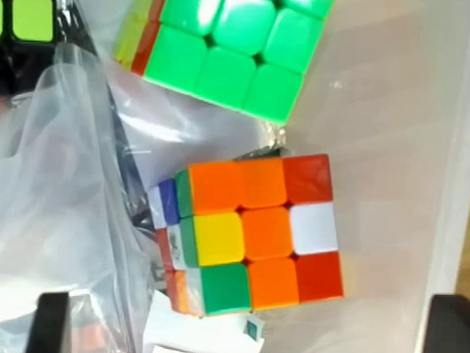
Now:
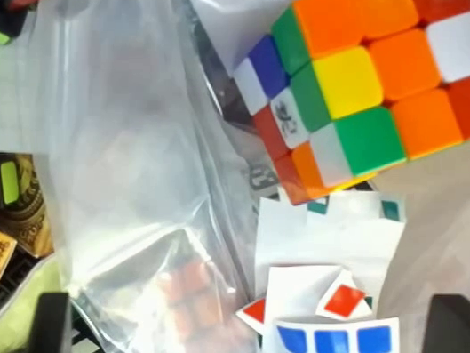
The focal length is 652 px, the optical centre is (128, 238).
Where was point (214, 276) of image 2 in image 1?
[108, 339]
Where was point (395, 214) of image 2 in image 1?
[254, 334]
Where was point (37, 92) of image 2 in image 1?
out of view
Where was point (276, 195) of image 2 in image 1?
[167, 292]
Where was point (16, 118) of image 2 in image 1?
out of view
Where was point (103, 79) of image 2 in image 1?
[34, 178]
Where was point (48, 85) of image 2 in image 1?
out of view
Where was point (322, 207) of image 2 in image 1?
hidden
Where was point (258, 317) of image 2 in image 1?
out of view
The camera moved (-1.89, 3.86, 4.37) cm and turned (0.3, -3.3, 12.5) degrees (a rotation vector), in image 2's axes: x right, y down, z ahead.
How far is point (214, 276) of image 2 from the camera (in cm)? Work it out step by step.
Same point in image 1: (108, 339)
Lens distortion: small
Without the rotation = (108, 339) rotated by (-0.3, 3.3, -12.5) degrees = (168, 340)
Shift in y = 340 - 276 = 64 px
Pixels from centre = 340 - 238 = 102 px
Depth = (focal length × move down - pixels from centre × move ahead) / shift = (652 × 3.86 - 102 × 4.37) / 64 = (2516.72 - 445.74) / 64 = 2070.98 / 64 = 32.4 cm
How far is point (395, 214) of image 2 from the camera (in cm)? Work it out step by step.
Same point in image 1: (254, 334)
Lens distortion: small
Without the rotation = (254, 334) rotated by (-0.3, 3.3, -12.5) degrees = (312, 305)
Shift in y = 305 - 214 = 91 px
Pixels from centre = 305 - 238 = 67 px
Depth = (focal length × move down - pixels from centre × move ahead) / shift = (652 × 3.86 - 67 × 4.37) / 91 = (2516.72 - 292.79) / 91 = 2223.93 / 91 = 24.4 cm
